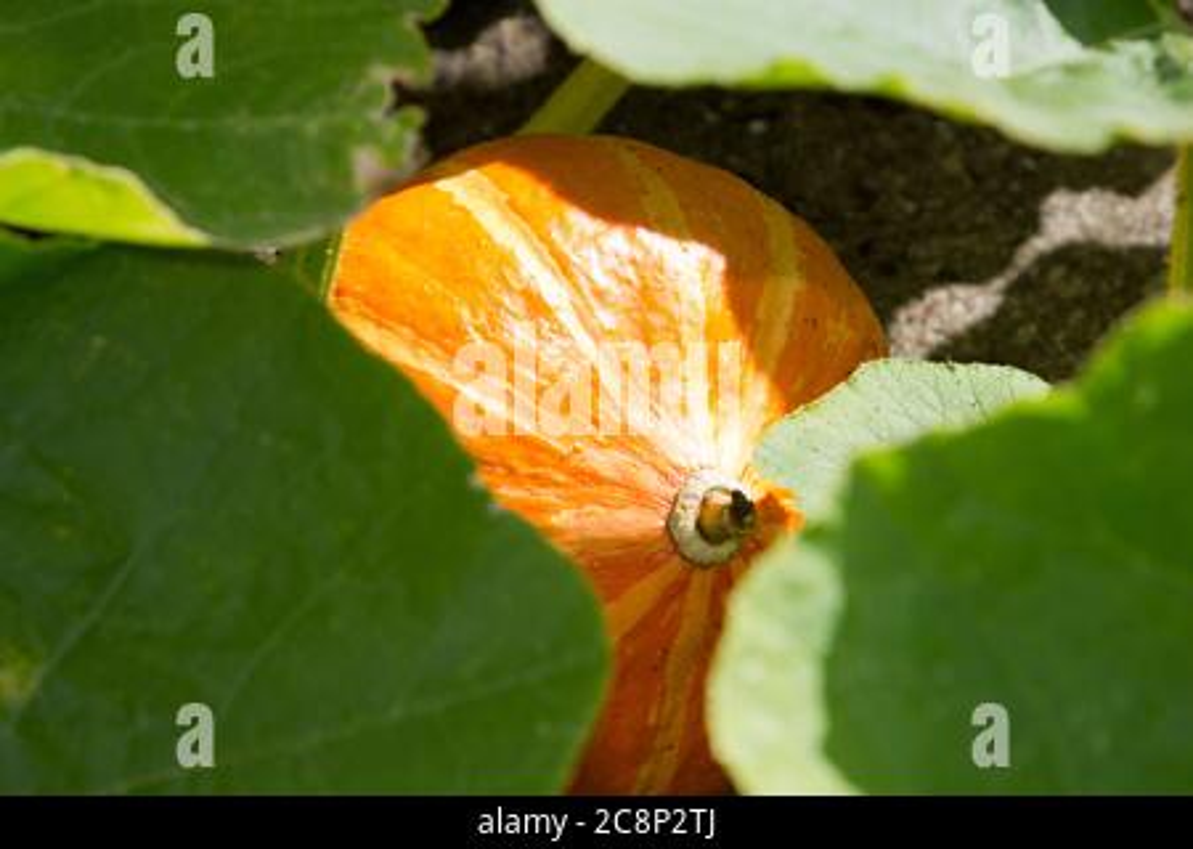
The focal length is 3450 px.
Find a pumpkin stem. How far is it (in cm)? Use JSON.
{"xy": [711, 518], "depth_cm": 94.3}
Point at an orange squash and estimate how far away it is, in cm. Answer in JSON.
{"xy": [616, 386], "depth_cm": 95.3}
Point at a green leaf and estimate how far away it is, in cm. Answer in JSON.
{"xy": [881, 420], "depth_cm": 94.6}
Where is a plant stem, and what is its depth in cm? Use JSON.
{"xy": [579, 102], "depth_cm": 106.8}
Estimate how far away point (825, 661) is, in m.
0.759
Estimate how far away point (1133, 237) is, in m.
1.158
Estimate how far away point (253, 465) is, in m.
0.844
